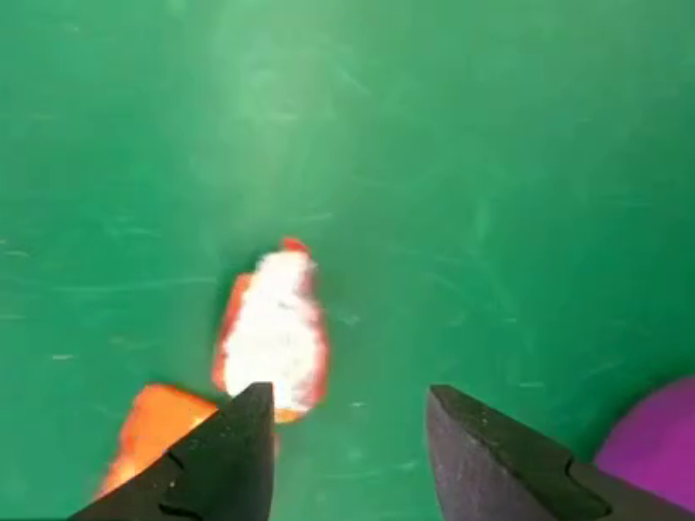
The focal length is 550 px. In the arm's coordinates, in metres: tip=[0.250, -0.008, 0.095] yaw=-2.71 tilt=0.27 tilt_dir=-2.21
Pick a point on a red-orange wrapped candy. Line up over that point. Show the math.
Red-orange wrapped candy: at (273, 332)
Where the gripper would land: (277, 318)
Error right in the picture ≈ -0.001 m
Error up in the picture ≈ -0.005 m
Picture right, in the arm's axes = (cos(yaw), sin(yaw)) = (cos(-2.71), sin(-2.71)) = (-0.908, -0.418)
Picture up, in the arm's axes = (-sin(yaw), cos(yaw)) = (0.418, -0.908)
Move = error right * picture right + error up * picture up = -0.001 * (-0.908, -0.418) + (-0.005) * (0.418, -0.908) = (-0.001, 0.005) m
Goal = tip + move = (0.250, -0.008) + (-0.001, 0.005) = (0.249, -0.003) m
Distance to move = sqrt((-0.001)^2 + 0.005^2) = 0.005 m
Lined up before the move (within 0.02 m)? 0.005 < 0.02, so yes
